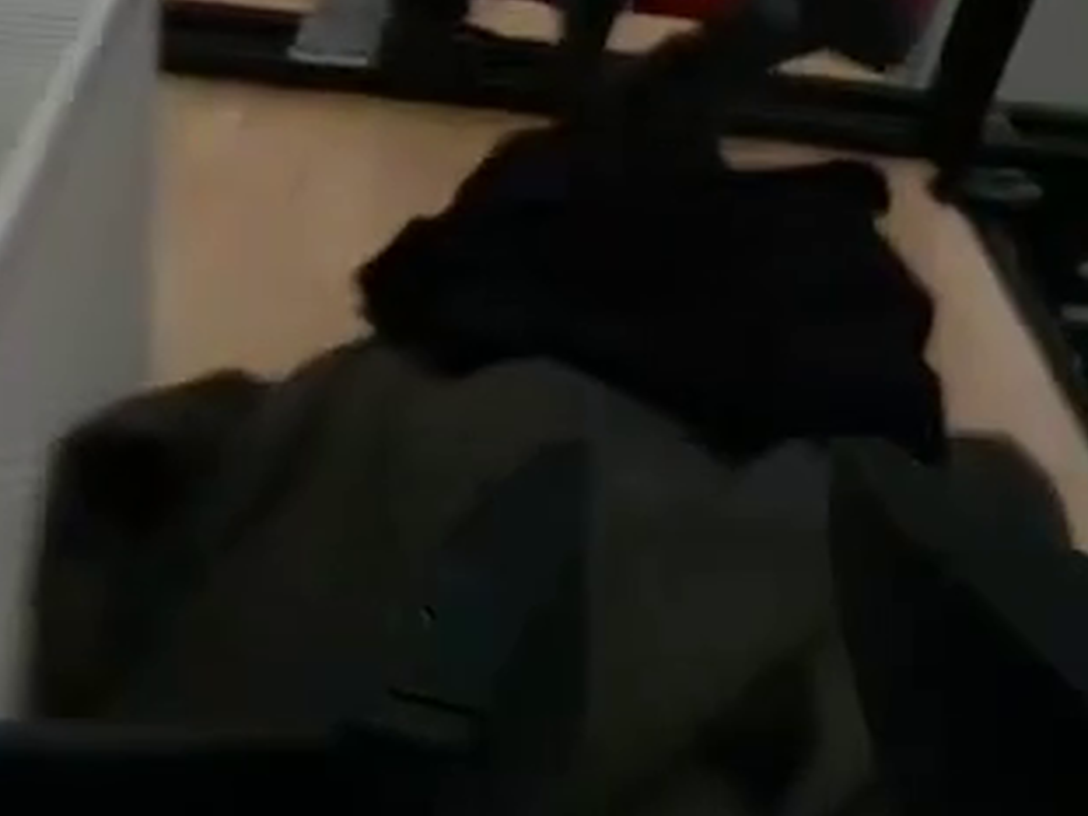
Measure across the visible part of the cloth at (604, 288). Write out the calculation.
Real size ≈ 23.0 cm
Edge pixels: (370, 264), (930, 322)
Size in the image = √((930 - 370)² + (322 - 264)²) = 563 px
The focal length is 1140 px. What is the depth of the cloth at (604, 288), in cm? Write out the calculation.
Depth = focal length × real size / size in the image = 1140 × 23.0 / 563 = 46.6 cm
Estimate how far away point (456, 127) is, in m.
0.716
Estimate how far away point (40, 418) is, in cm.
28.9
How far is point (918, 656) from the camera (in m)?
0.084
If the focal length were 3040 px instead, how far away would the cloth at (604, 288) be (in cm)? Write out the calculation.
Depth = focal length × real size / size in the image = 3040 × 23.0 / 563 = 124.2 cm
